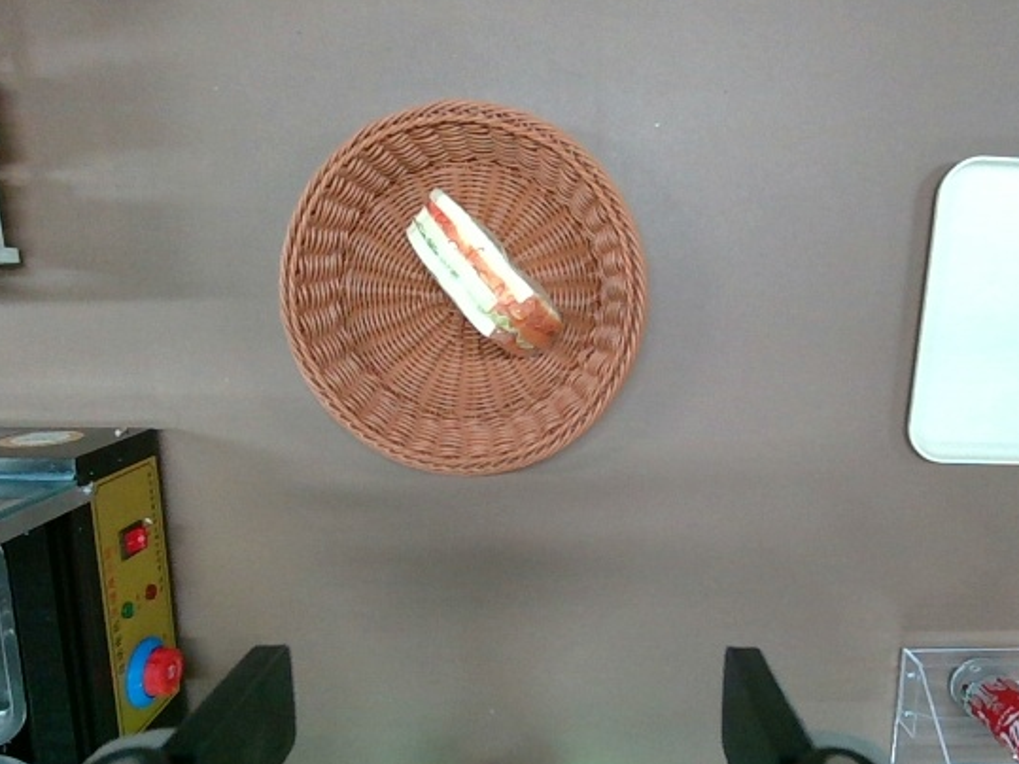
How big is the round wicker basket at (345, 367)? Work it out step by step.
True size ≈ 29.4 cm
Opposite edges: (331, 156), (596, 421)
Size in the image = √((596 - 331)² + (421 - 156)²) = 375 px
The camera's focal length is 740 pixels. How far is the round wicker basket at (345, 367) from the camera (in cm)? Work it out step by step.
Depth = focal length · true size / size in the image = 740 · 29.4 / 375 = 58.0 cm
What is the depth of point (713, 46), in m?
0.599
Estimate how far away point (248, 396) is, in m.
0.653
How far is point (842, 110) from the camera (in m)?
0.609
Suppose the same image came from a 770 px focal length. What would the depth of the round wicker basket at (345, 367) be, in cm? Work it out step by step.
Depth = focal length · true size / size in the image = 770 · 29.4 / 375 = 60.4 cm
